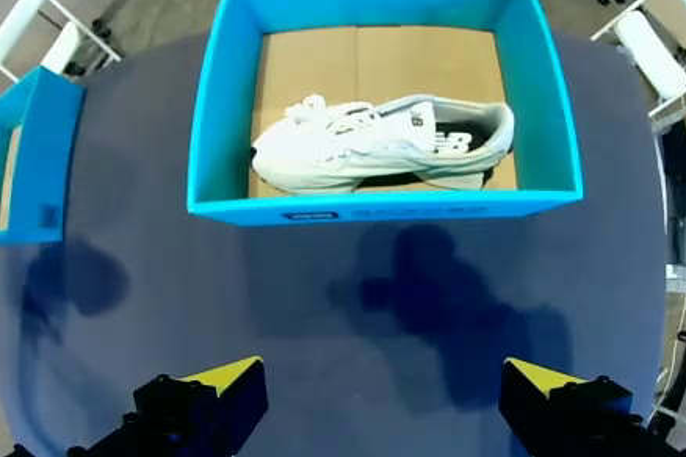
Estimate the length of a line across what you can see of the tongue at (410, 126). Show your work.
Physical span ≈ 4.9 cm
Endpoints: (382, 126), (434, 126)
Apparent span = 434 − 382 = 52 px
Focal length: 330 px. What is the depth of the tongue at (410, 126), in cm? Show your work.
Distance from the camera = focal length × physical span / apparent span = 330 × 4.9 / 52 = 31.1 cm
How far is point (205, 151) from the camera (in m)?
0.280
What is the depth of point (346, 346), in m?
0.399
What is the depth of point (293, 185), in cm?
35.2
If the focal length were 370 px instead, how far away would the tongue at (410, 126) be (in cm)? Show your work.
Distance from the camera = focal length × physical span / apparent span = 370 × 4.9 / 52 = 34.9 cm
